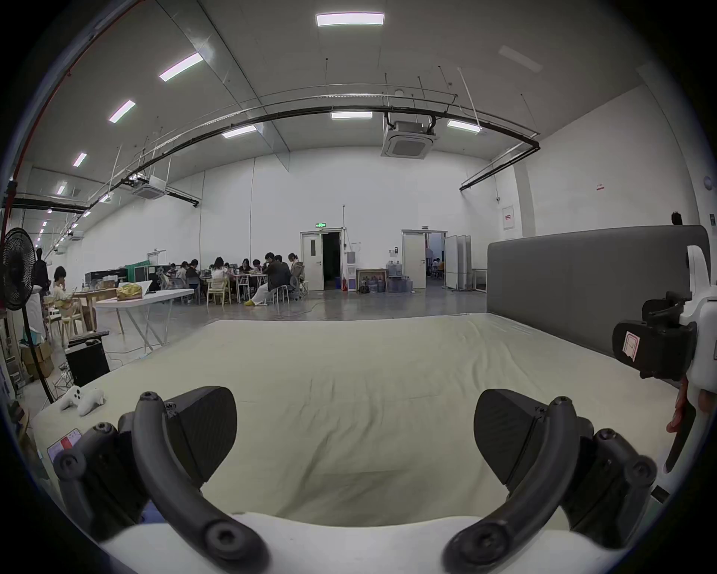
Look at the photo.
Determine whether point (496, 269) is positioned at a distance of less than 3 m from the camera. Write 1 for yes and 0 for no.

1

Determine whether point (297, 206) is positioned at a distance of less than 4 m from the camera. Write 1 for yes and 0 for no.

0

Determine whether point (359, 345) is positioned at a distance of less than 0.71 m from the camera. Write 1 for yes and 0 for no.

0

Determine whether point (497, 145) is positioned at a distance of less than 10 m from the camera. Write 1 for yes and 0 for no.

1

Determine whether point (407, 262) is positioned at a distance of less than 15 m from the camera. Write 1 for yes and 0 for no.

1

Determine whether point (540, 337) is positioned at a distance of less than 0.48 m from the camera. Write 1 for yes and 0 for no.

0

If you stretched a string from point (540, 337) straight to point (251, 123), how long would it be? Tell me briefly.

Around 4.92 m.

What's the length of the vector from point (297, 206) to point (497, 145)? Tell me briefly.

They're about 7.82 m apart.

